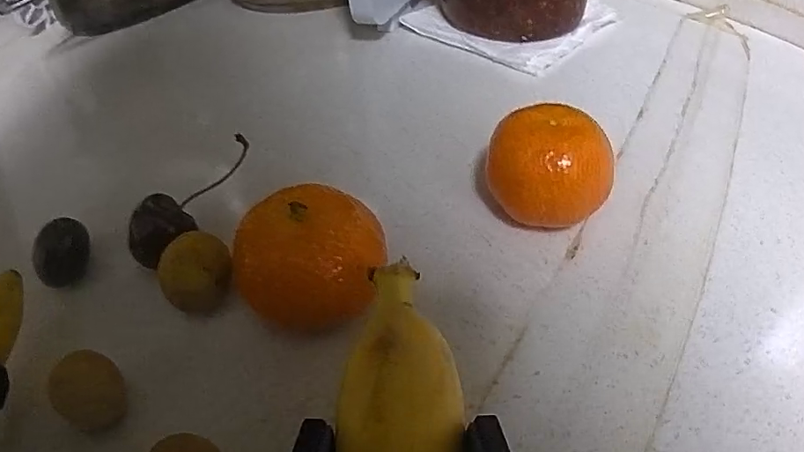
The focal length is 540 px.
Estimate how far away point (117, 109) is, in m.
0.28
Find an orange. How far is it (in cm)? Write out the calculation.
Position in the image: (309, 246)
Opposite edges: (281, 325), (333, 189)
Span in pixels = sqrt((333 - 281)**2 + (325 - 189)**2) = 146 px
Actual span ~ 4.4 cm
Depth = focal length * actual span / span in pixels = 540 * 4.4 / 146 = 16.3 cm
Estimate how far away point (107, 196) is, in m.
0.23
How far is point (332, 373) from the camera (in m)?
0.17
